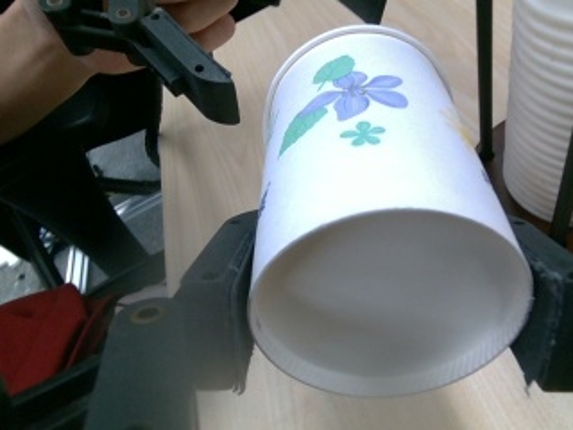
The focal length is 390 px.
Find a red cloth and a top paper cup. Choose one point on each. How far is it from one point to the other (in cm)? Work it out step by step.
Red cloth: pixel (25, 337), depth ≈ 28.5 cm
Top paper cup: pixel (389, 300), depth ≈ 6.4 cm
Gap across the image ≈ 25.1 cm
Depth gap = 28.5 − 6.4 = 22.1 cm
Distance = √(gap across the image² + depth gap²) = √(25.1² + 22.1²) = 33.4 cm
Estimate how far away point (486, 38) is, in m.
0.164
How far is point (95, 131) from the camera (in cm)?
35.7
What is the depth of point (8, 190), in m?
0.394
